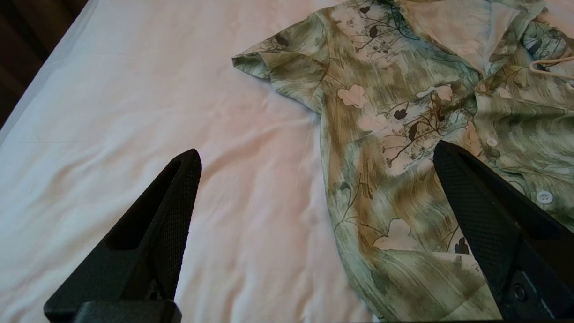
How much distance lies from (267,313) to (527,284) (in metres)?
0.23

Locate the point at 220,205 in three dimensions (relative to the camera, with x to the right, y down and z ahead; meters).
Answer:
(-0.070, 0.046, 0.322)

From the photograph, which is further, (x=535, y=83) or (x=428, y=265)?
(x=535, y=83)

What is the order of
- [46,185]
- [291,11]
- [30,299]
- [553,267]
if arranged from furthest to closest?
1. [291,11]
2. [46,185]
3. [30,299]
4. [553,267]

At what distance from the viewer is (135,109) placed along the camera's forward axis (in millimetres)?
391

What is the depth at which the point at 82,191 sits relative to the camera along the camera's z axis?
32.4 centimetres

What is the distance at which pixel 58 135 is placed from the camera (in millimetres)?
363

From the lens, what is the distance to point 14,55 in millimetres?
1115

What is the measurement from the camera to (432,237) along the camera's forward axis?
0.29 meters

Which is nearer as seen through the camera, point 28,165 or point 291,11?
point 28,165

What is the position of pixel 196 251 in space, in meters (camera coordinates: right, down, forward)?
(-0.089, 0.088, 0.300)

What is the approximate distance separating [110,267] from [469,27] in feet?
2.03

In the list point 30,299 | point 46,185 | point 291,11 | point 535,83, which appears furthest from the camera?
point 291,11

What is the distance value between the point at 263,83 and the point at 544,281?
1.293ft

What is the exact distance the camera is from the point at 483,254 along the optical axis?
3.71 inches

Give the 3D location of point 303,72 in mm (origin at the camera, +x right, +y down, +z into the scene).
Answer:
(23, -120, 418)

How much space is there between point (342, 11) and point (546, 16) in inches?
13.29

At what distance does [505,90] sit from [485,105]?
0.233 ft

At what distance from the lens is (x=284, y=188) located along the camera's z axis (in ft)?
1.10

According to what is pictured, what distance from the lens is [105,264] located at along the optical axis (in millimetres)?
71

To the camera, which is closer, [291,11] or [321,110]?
[321,110]

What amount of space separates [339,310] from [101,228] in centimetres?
24.2

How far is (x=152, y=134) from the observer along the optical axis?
370 millimetres
